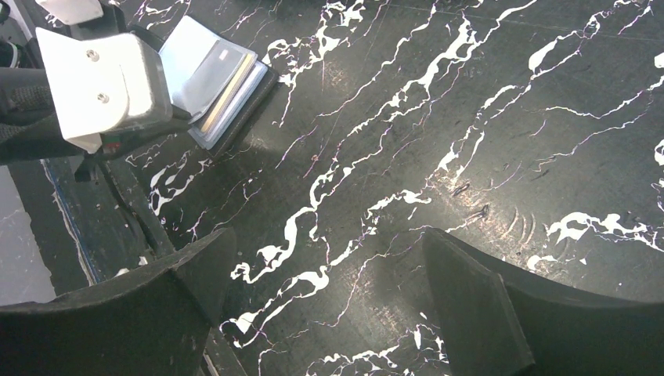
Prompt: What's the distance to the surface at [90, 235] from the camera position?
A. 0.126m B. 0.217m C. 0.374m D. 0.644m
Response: C

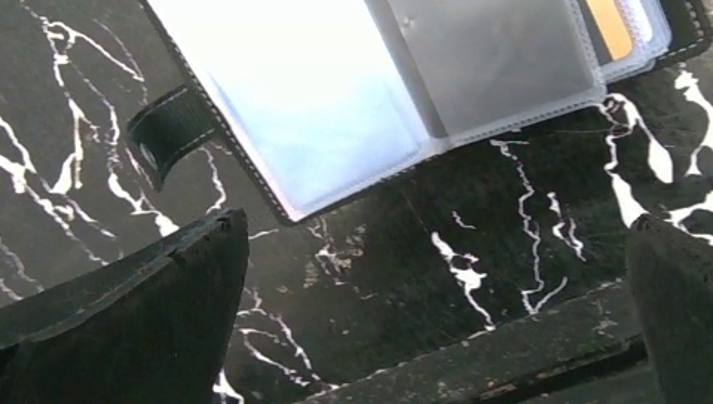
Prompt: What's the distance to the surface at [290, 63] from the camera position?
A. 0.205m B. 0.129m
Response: A

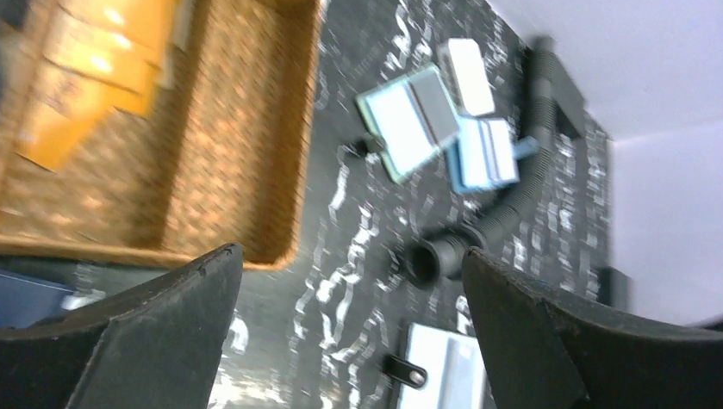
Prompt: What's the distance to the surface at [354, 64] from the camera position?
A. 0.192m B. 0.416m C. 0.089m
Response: B

